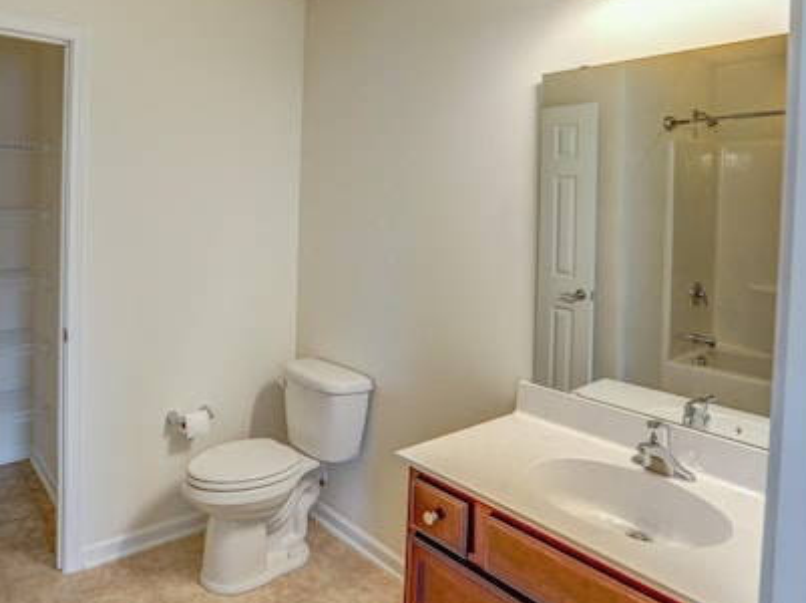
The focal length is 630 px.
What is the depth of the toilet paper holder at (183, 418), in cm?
263.5
